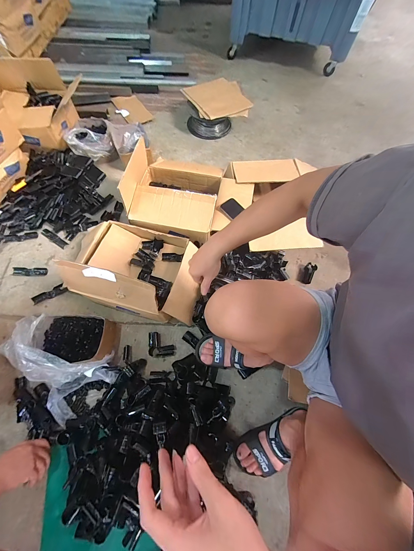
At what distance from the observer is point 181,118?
1235 millimetres

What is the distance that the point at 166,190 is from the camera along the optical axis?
0.82m

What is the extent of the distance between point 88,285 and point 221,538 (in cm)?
63.4

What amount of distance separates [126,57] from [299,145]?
3.855 feet

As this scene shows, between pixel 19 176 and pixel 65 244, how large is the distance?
1.372 ft

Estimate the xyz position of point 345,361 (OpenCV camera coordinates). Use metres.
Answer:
(0.234, 0.145, 0.385)

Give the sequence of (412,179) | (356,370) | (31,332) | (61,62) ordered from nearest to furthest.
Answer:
(412,179)
(356,370)
(31,332)
(61,62)

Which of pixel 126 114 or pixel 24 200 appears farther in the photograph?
pixel 126 114

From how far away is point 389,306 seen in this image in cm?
27.0

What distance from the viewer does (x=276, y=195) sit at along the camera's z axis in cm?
44.3

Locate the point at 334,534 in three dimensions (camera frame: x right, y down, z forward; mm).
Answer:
(160, 327, 288)

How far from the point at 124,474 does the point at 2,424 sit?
431 millimetres

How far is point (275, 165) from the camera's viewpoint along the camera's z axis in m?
0.95

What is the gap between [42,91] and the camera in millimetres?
1106

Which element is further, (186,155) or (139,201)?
(186,155)

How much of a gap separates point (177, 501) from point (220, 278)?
444 mm

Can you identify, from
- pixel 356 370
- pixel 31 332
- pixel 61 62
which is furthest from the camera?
pixel 61 62

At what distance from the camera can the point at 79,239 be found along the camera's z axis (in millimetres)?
941

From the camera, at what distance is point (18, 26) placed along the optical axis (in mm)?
1109

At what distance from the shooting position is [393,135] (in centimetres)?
128.9

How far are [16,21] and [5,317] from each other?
1405 millimetres

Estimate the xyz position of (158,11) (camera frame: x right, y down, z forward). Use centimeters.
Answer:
(-39.0, -214.0, 185.7)

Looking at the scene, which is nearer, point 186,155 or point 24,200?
point 24,200
